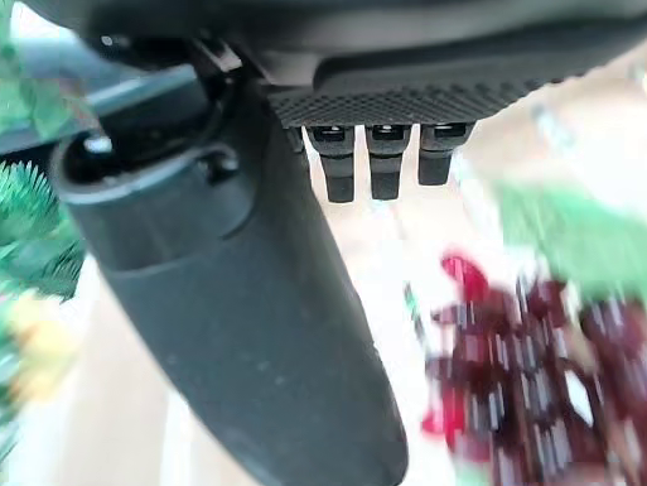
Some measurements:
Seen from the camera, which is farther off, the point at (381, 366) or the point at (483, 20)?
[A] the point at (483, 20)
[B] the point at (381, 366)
[B]
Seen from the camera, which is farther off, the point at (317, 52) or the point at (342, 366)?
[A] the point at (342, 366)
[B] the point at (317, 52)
[A]
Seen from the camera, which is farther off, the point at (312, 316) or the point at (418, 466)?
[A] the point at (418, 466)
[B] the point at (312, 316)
[A]
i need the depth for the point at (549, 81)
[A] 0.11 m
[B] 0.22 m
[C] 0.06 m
[C]
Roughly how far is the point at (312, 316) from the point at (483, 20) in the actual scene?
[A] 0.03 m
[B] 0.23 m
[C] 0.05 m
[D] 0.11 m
[C]
